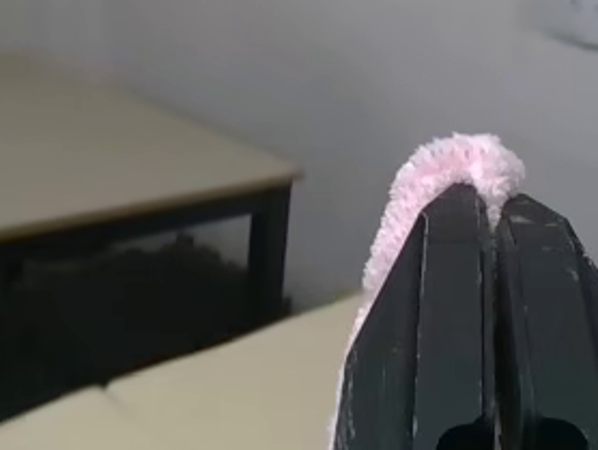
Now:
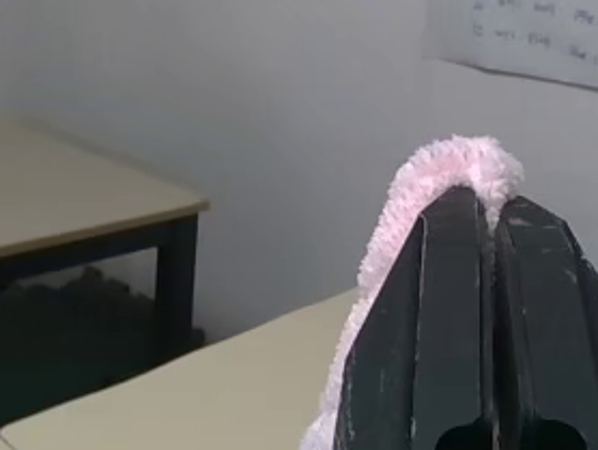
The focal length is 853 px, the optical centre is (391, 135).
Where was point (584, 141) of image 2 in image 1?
out of view
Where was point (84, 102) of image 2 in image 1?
[181, 71]
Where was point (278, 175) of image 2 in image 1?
[369, 148]
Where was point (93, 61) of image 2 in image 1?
[190, 31]
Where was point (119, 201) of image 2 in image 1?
[215, 169]
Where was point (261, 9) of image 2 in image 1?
out of view
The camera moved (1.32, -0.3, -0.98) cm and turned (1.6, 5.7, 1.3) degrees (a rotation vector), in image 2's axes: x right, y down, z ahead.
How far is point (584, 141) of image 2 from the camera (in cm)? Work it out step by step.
In image 1: out of view, so can't triangulate
Estimated depth: about 135.6 cm
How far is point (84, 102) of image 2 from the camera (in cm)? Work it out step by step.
In image 1: (181, 71)
Lens distortion: small
Without the rotation = (181, 71) rotated by (-1.6, -5.7, -1.3) degrees = (88, 99)
Disparity in x = 88 - 84 = 4 px, too small to triangulate
Estimated depth: about 207.1 cm
